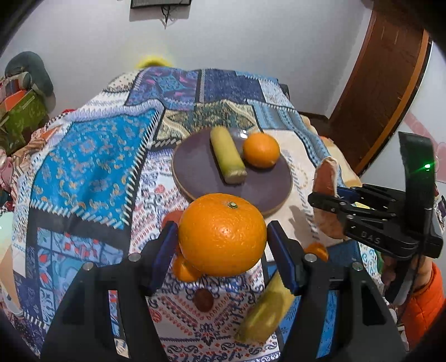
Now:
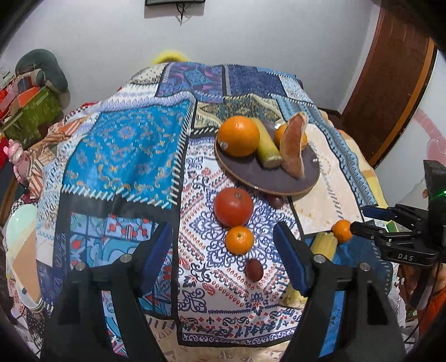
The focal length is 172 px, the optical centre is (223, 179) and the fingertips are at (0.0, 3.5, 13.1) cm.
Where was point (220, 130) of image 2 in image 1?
[182, 142]
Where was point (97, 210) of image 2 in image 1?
[58, 227]
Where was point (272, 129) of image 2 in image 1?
[241, 139]
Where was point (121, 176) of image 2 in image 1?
[78, 194]
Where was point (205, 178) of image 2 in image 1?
[158, 197]
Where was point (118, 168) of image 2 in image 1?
[77, 185]
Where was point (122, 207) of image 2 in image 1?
[76, 226]
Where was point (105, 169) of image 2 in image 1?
[66, 185]
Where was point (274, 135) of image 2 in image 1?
[242, 145]
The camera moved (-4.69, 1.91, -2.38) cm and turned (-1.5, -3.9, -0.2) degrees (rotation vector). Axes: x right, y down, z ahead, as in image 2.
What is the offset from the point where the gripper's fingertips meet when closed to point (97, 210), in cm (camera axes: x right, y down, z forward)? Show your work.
Same point in image 1: (58, 227)
Lens distortion: too large to triangulate
Depth: about 19.6 cm
Right of the camera: about -18.2 cm
Down from the camera: about 4.6 cm
Offset = (right, down, depth) - fingertips = (-18.2, 4.6, 19.6) - (0.0, 3.5, 13.1) = (-18.2, 1.1, 6.5) cm
Between the fingers? no
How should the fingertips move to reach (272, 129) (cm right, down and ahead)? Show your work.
Same point in image 1: (241, 139)
Lens distortion: too large to triangulate
Depth: about 33.2 cm
Right of the camera: about 10.0 cm
Down from the camera: about -10.2 cm
Offset = (right, down, depth) - fingertips = (10.0, -10.2, 33.2) - (0.0, 3.5, 13.1) = (10.0, -13.7, 20.1) cm
Between the fingers? no
